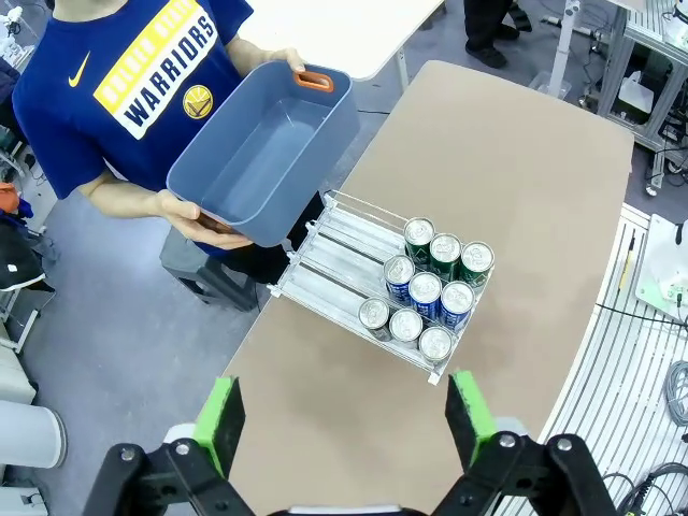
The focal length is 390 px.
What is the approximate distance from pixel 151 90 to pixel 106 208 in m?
0.229

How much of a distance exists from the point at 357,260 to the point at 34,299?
105.24 inches

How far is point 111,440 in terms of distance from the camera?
65.42 inches

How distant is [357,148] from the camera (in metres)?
2.041

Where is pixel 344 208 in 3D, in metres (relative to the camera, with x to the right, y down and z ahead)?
(-0.003, -0.116, 0.837)

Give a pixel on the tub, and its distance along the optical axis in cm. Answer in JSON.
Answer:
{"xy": [263, 151], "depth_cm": 63.3}

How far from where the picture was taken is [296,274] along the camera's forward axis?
79.8 centimetres

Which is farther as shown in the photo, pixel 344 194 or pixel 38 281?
pixel 38 281

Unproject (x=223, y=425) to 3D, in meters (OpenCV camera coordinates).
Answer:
(-0.039, 0.052, 0.112)

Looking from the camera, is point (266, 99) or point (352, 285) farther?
point (352, 285)

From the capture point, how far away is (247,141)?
63.1 cm

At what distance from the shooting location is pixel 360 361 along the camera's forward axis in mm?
712

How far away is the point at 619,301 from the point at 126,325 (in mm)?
2226

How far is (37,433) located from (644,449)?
8.351 feet

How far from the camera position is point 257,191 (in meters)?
0.606

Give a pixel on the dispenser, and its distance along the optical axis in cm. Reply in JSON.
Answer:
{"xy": [334, 253], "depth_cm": 79.6}

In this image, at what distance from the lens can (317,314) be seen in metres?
0.765

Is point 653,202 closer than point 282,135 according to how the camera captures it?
No

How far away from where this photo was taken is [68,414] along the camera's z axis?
5.805ft

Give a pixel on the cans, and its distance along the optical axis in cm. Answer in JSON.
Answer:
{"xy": [427, 294], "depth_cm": 58.3}
